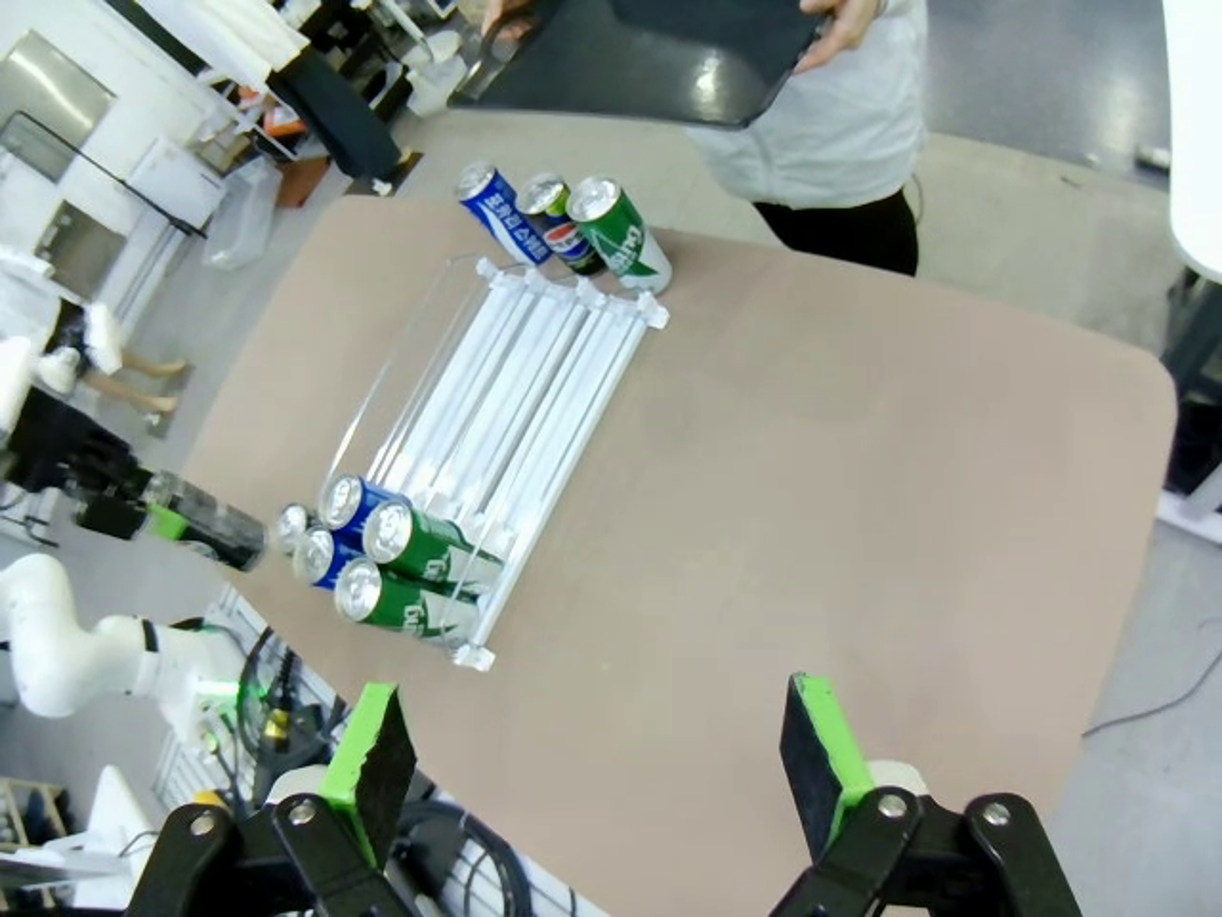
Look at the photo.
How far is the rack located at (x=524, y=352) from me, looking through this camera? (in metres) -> 0.715 metres
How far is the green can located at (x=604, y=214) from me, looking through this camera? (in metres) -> 0.567 metres
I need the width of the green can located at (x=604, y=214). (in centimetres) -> 4.8 centimetres
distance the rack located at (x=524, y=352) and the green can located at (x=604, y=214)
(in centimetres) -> 19.5 centimetres
